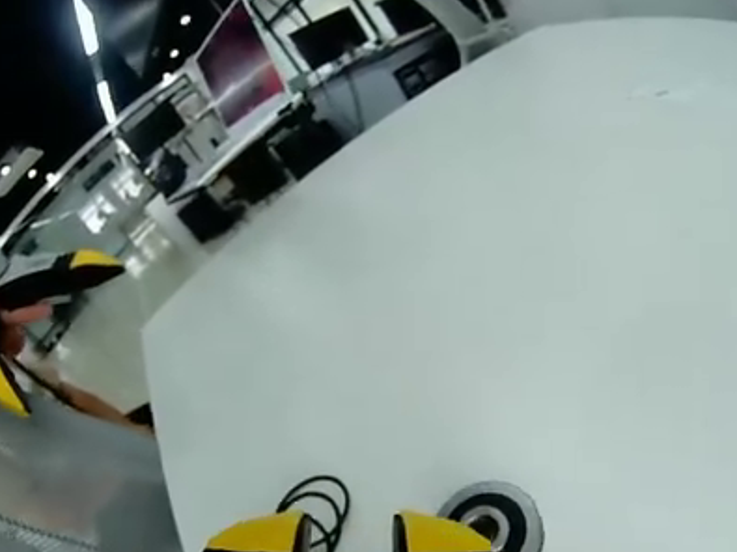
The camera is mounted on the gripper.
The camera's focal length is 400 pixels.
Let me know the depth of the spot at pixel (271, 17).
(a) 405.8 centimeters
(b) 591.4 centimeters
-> (a) 405.8 centimeters
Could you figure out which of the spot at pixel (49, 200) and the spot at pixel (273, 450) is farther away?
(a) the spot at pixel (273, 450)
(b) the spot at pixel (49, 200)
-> (b) the spot at pixel (49, 200)
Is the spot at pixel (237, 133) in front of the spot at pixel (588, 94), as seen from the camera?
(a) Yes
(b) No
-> (b) No
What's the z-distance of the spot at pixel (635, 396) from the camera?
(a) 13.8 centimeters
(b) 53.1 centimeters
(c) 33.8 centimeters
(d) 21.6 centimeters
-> (a) 13.8 centimeters
